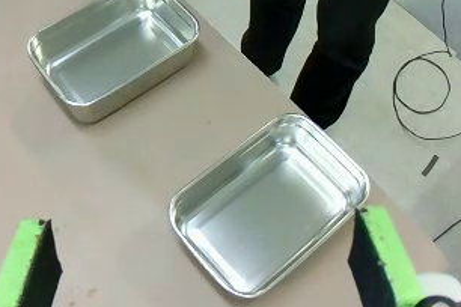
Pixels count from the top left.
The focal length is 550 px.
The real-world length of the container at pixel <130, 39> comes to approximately 19 cm.
